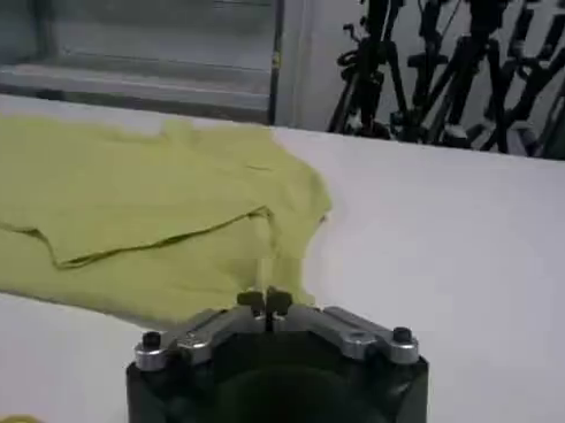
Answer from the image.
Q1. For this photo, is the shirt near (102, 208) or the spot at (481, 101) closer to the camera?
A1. Pretty sure it's the shirt near (102, 208).

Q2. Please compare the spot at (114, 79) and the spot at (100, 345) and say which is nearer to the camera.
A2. The spot at (100, 345) is closest.

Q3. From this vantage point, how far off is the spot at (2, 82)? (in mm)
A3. Its depth is about 1095 mm.

